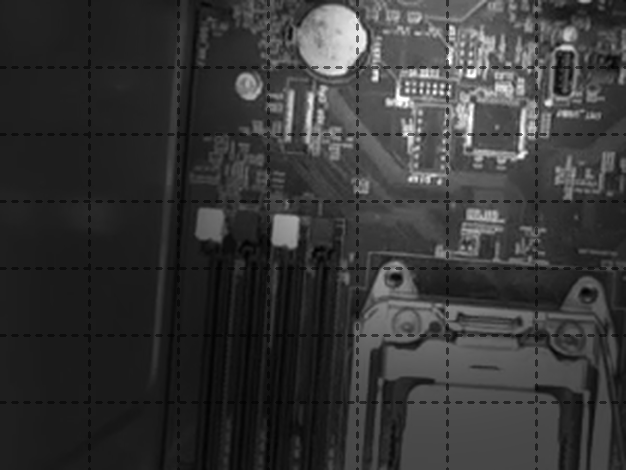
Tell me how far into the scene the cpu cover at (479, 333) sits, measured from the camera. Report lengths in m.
0.230 m
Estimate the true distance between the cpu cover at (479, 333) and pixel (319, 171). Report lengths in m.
0.065 m
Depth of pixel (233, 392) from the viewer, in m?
0.246 m
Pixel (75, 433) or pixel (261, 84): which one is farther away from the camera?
pixel (261, 84)
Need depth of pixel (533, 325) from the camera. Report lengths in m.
0.229 m
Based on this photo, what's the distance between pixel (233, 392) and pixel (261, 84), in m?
0.089 m
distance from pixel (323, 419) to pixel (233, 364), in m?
0.030 m
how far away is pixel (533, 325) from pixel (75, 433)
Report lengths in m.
0.120 m
